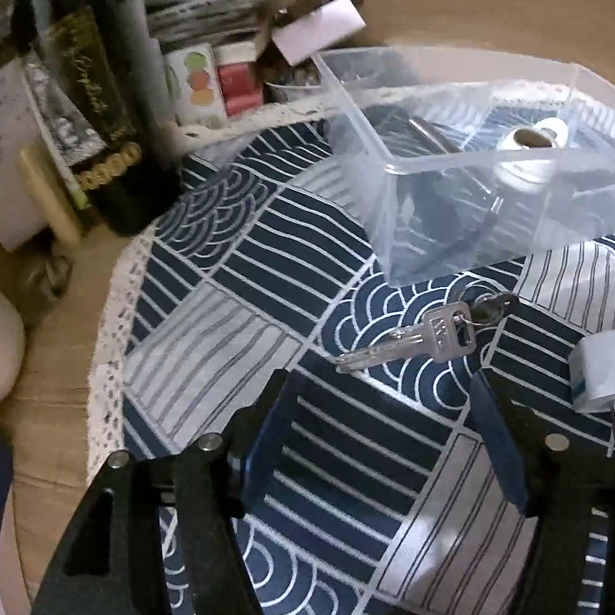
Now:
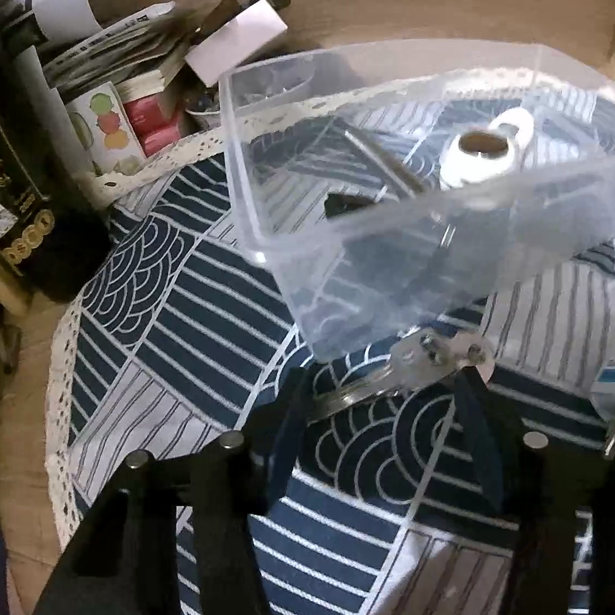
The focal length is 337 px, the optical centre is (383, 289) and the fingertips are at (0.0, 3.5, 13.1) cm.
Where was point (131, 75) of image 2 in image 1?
[226, 42]
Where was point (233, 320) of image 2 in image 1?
[317, 250]
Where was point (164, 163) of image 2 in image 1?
[245, 124]
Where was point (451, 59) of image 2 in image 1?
[500, 70]
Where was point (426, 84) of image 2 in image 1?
[477, 89]
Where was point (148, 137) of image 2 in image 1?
[231, 100]
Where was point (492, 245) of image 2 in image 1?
[530, 219]
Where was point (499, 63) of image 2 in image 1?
[540, 78]
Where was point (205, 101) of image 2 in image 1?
[286, 76]
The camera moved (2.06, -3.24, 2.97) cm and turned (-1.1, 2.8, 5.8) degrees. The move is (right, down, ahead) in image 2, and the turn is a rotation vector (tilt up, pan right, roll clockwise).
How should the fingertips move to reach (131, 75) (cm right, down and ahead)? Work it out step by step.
Match in image 1: (226, 42)
Lens distortion: too large to triangulate
Depth by eye ≈ 13.4 cm
Right of the camera ≈ -16.0 cm
Down from the camera ≈ -13.6 cm
From the fingertips = (right, down, depth) − fingertips = (-16.0, -13.6, 13.4) − (0.0, 3.5, 13.1) = (-16.0, -17.1, 0.3) cm
Would closing now pinch that exact spot? no
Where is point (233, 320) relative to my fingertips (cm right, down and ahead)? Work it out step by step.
Match in image 1: (317, 250)
Lens distortion: small
Without the rotation = (317, 250) rotated by (1.1, -2.8, -5.8) degrees = (296, 251)
Parallax in y = 251 − 320 = -69 px
Pixels from centre = 251 − 289 = -38 px
Depth = (focal length × move down − pixels from centre × move ahead) ÷ parallax = (337 × (-3.24) − (-38) × 2.97) ÷ (-69) = (-1091.88 − (-112.86)) ÷ (-69) = -979.02 ÷ (-69) = 14.2 cm
Right of the camera ≈ -6.8 cm
Down from the camera ≈ 1.4 cm
From the fingertips = (right, down, depth) − fingertips = (-6.8, 1.4, 14.2) − (0.0, 3.5, 13.1) = (-6.8, -2.1, 1.1) cm
Would closing now pinch that exact spot? no
